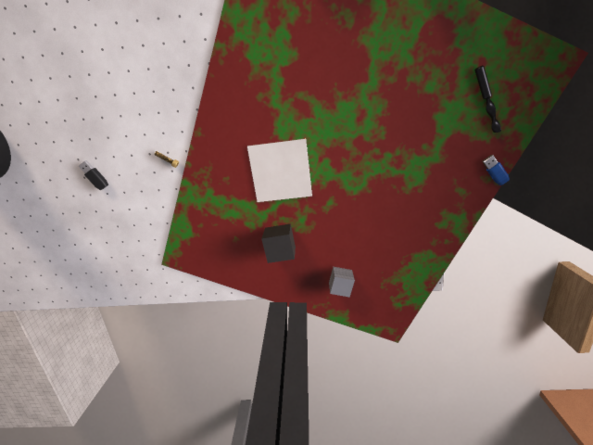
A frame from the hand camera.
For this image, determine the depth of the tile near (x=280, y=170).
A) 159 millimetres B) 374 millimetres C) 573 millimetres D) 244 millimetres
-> B
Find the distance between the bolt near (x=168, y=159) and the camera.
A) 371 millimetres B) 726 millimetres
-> A
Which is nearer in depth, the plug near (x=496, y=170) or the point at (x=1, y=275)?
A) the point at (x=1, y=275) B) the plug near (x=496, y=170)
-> B
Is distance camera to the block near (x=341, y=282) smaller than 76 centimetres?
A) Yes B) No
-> A
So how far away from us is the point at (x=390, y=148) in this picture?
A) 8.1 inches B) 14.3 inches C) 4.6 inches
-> B
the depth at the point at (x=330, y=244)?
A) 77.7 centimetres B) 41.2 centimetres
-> B
